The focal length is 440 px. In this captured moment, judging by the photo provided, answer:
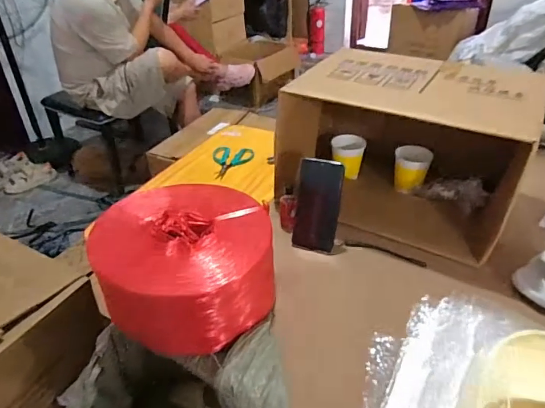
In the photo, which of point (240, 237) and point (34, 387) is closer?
point (240, 237)

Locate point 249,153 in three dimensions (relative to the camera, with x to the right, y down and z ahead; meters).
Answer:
(-0.062, -0.135, 1.161)

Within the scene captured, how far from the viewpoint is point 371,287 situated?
32.78 inches

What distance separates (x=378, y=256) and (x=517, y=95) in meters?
0.363

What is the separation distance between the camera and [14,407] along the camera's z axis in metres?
0.899

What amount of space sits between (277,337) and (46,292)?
0.656m

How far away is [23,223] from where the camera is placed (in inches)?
82.18

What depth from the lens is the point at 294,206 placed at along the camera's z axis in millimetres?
836

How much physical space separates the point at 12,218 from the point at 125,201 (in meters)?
1.725

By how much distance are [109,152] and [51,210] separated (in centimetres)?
43.5

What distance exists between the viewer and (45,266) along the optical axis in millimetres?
1023

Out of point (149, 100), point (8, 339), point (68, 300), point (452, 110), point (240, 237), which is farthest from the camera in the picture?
point (149, 100)

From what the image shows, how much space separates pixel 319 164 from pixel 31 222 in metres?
1.865

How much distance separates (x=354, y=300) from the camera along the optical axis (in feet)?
2.728

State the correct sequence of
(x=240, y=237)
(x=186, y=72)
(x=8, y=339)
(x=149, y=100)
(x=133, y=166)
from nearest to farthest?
(x=240, y=237) < (x=8, y=339) < (x=149, y=100) < (x=186, y=72) < (x=133, y=166)

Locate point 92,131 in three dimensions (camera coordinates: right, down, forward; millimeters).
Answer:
(-1028, -413, 2471)

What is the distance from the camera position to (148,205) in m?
0.719

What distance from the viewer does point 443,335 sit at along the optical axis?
0.593 metres

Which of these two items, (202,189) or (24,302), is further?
(24,302)

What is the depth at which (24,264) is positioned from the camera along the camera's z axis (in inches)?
39.94

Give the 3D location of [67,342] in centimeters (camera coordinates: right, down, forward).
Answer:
(-46.8, 31.7, 98.2)

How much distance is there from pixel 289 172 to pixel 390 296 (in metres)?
0.301

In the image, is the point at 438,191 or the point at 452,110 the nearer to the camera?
the point at 452,110
